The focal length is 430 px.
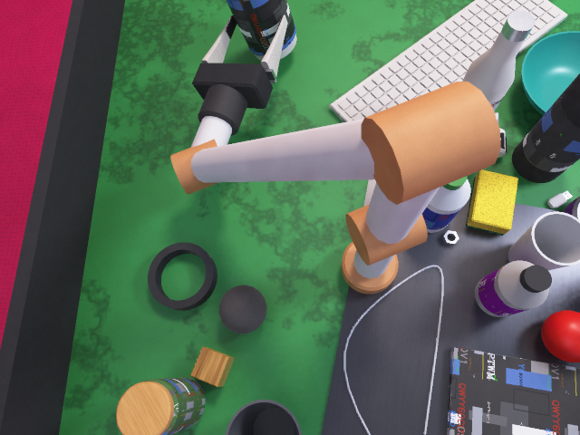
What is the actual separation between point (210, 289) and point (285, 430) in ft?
0.71

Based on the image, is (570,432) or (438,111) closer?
(438,111)

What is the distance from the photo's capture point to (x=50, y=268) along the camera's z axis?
23.06 inches

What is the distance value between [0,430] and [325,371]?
1.296 feet

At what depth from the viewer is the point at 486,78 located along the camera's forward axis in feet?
1.82

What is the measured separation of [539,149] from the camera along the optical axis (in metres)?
0.60

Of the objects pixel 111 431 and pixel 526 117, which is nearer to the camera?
pixel 111 431

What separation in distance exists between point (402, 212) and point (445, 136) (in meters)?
0.10

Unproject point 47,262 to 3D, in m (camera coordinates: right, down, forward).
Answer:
(-0.330, 0.061, 0.580)

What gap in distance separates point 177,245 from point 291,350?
0.23m

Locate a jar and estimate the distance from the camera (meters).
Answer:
(263, 24), 0.669 meters

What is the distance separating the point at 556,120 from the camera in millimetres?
549

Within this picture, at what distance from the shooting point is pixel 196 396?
1.805 ft

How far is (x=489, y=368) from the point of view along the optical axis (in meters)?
0.56

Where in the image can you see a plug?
(559, 199)

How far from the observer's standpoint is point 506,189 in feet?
2.06

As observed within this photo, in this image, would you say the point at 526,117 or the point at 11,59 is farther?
the point at 11,59

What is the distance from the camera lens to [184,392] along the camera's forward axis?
1.684 feet

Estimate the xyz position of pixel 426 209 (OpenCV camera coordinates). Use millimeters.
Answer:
(186, -10, 581)
